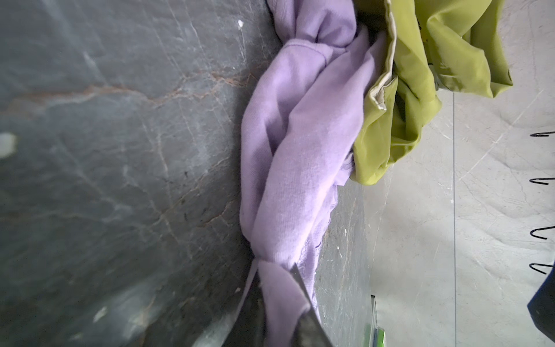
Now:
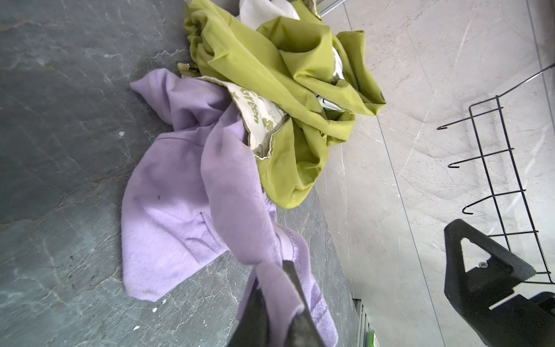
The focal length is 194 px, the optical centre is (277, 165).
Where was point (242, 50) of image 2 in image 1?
out of view
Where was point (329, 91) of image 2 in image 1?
[460, 51]
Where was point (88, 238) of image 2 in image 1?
[203, 153]
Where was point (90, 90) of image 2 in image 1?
out of view
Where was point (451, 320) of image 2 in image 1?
[472, 339]
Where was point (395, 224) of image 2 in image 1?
[438, 230]
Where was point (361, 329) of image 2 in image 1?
[372, 326]
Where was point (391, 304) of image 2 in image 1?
[407, 309]
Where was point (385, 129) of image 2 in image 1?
[459, 125]
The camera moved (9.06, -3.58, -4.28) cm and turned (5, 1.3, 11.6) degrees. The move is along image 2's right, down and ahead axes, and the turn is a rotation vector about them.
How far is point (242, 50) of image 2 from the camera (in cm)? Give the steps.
Same point in image 1: out of view, so can't triangulate
Estimated depth ≈ 19.2 cm
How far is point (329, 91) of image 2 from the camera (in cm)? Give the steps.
Same point in image 1: (460, 51)
Lens distortion: small, but non-square pixels can throw off triangulation
Estimated depth ≈ 25.2 cm
